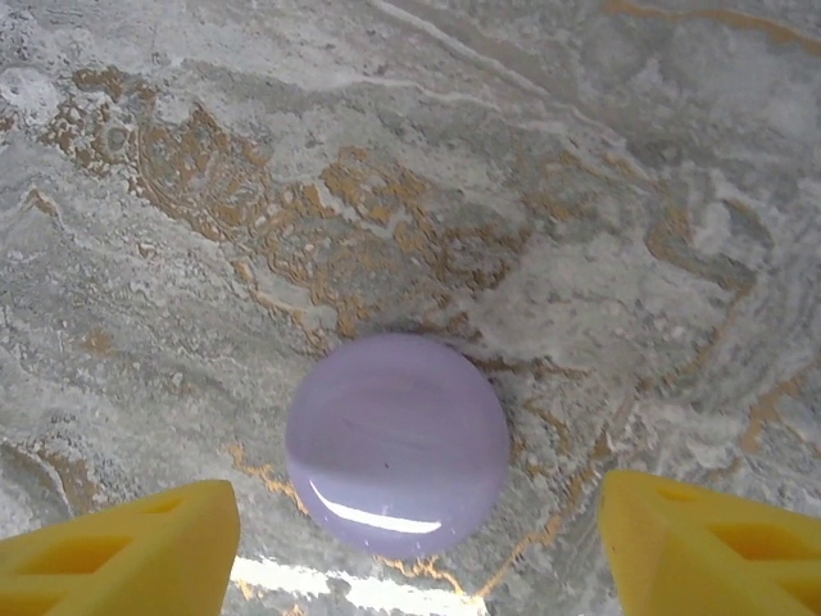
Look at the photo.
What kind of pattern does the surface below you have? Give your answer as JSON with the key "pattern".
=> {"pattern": "marbled with veins"}
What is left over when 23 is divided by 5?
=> Dividing 23 by 5 leaves a remainder of 3.
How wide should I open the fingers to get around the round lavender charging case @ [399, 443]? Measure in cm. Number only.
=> 5
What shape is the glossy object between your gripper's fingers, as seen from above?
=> Round, like a disc
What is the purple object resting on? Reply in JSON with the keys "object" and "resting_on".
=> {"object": "purple object", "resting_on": "stone-look surface"}
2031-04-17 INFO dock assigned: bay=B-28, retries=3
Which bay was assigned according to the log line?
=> B-28
